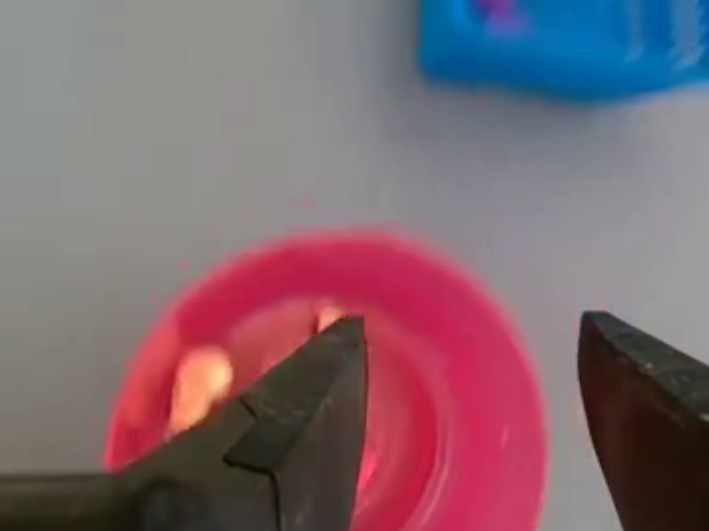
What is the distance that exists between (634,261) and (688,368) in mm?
193

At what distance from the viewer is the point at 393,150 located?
0.773ft

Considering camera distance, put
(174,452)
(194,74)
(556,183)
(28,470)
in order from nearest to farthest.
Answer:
(174,452), (28,470), (194,74), (556,183)

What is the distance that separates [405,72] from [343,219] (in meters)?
0.063

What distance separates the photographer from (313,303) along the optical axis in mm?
214

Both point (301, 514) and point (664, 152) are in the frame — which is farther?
point (664, 152)

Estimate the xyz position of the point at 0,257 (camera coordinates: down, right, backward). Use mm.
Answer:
(-3, -101, -197)

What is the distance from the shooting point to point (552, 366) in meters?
0.239

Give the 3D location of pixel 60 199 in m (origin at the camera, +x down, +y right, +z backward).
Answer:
(-0.020, -0.088, -0.203)

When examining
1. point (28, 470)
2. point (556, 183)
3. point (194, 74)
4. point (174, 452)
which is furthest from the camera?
point (556, 183)

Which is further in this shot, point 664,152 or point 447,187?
point 664,152

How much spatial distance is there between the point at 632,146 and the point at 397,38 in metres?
0.110

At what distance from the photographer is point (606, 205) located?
0.257m

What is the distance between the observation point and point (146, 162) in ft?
0.695

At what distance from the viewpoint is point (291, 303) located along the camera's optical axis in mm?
213

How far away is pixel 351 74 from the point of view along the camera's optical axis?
9.27 inches

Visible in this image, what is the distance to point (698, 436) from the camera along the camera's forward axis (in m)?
0.068

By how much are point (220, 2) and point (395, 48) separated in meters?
0.064

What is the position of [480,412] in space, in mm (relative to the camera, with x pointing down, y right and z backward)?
(47, 41, -208)

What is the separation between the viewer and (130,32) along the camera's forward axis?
0.216 m

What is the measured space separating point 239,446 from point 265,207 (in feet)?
0.524

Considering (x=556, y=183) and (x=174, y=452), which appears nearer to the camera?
(x=174, y=452)

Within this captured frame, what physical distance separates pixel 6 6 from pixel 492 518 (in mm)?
215
